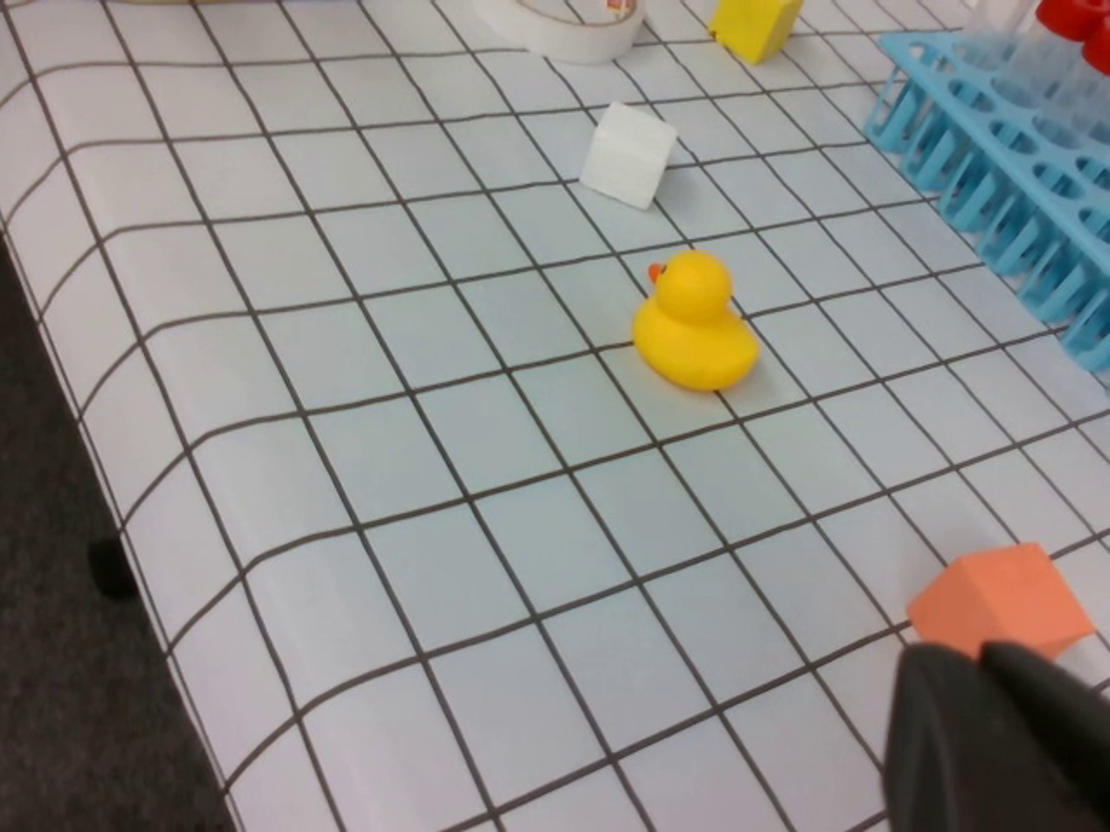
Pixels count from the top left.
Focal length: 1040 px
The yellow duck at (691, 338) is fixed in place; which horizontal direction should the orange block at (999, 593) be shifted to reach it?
left
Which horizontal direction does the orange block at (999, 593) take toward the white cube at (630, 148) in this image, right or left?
left
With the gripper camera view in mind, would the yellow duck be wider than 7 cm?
no
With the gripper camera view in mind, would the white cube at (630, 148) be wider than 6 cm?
no
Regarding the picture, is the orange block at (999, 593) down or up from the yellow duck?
down
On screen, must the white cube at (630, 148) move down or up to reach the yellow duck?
down
